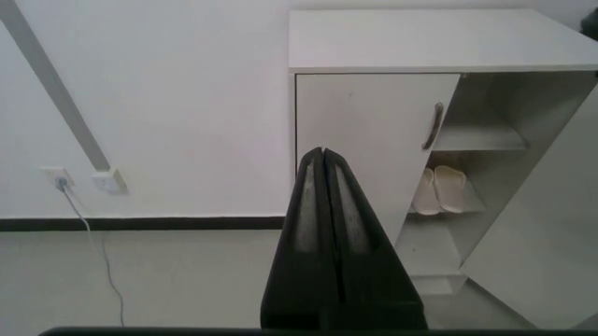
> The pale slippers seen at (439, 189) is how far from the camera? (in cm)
87.3 cm
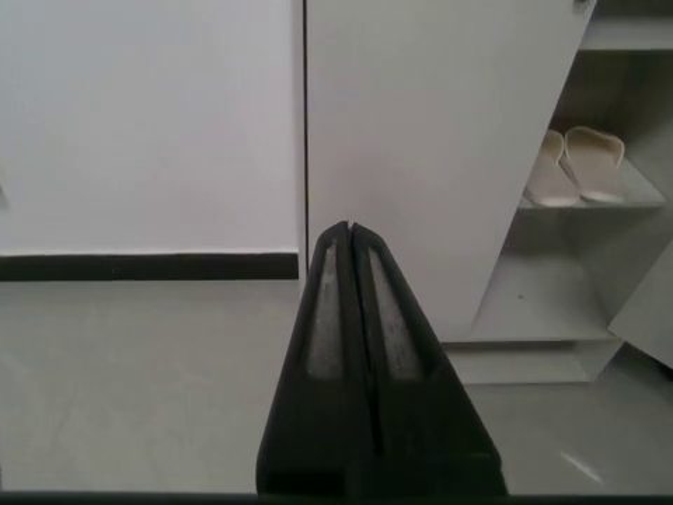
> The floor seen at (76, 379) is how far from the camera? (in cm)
84.9 cm
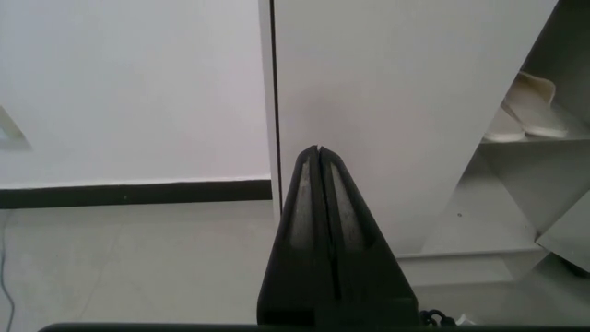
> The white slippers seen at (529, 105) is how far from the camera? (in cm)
49.6 cm
